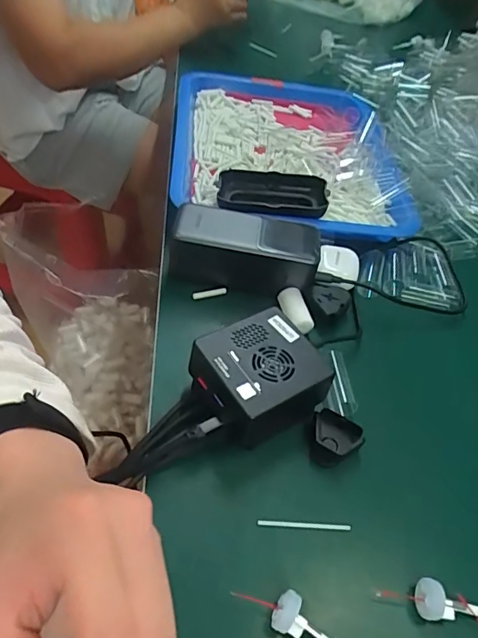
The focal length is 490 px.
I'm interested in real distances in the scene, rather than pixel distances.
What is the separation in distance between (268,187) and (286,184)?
20 millimetres

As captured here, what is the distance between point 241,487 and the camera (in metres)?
0.32

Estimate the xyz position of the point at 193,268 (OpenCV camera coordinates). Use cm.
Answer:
(-4.1, -4.5, 43.5)

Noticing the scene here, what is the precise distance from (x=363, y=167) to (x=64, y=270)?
0.52 m

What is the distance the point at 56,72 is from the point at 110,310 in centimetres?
54.6

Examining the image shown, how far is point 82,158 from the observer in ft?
2.95

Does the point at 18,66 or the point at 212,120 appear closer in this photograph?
the point at 212,120

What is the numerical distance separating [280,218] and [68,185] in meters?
0.61

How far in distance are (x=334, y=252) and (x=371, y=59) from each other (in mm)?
515

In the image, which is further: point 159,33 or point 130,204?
point 130,204

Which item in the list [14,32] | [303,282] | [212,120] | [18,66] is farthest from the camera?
[18,66]

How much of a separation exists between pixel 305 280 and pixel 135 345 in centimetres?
68.2

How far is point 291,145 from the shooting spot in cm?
60.4

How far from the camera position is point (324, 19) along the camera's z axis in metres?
0.91

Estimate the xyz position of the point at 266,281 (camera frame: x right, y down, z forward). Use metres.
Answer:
(0.025, -0.033, 0.431)

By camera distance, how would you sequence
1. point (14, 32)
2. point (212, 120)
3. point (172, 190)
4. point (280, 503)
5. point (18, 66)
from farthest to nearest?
point (18, 66) > point (14, 32) > point (212, 120) > point (172, 190) > point (280, 503)

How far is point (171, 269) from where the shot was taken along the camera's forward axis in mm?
440

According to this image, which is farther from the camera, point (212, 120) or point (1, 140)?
point (1, 140)

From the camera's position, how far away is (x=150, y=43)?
80.7 cm

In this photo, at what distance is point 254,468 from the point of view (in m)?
0.33

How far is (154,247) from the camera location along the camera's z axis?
4.886 feet

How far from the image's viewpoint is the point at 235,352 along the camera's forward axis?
13.29 inches

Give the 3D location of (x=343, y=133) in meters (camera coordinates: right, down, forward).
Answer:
(0.136, -0.242, 0.633)
